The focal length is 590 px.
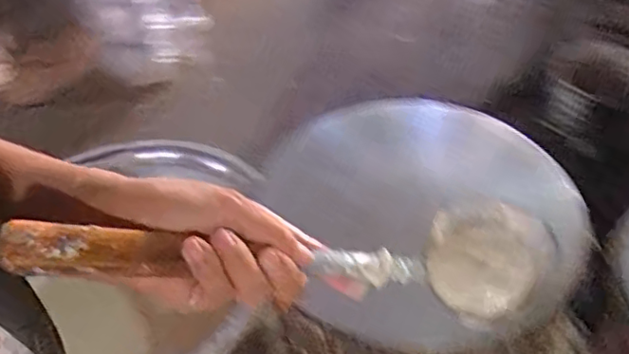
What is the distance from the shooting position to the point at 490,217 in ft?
1.475

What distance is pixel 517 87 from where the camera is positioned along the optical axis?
2292mm

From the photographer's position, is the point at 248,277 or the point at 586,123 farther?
the point at 586,123

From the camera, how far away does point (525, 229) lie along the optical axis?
43.7 cm

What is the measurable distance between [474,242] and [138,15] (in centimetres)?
216.9

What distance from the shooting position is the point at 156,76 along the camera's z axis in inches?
103.16

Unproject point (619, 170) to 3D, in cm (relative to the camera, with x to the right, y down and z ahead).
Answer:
(99.1, -2.1, 188.1)

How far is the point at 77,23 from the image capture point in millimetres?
2619

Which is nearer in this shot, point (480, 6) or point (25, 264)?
point (25, 264)

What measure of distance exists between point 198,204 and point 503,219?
0.766 feet

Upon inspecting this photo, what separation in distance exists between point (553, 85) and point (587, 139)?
0.225 meters

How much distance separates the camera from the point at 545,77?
2.157 meters

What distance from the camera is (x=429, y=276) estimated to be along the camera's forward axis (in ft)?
1.426

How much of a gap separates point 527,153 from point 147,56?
210.9 cm

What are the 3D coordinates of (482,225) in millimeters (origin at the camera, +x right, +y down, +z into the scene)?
(130, 37, 451)

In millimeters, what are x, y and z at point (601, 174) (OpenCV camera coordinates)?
(960, -9, 1938)

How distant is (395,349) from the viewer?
591mm

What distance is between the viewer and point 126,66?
2.642 m

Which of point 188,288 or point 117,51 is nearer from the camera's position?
point 188,288

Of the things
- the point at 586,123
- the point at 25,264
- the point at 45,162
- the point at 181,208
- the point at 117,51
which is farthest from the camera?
the point at 117,51

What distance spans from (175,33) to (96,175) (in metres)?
2.137

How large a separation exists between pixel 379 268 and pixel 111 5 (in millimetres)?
2370

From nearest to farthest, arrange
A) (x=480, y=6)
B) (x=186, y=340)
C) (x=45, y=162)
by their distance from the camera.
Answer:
1. (x=45, y=162)
2. (x=186, y=340)
3. (x=480, y=6)
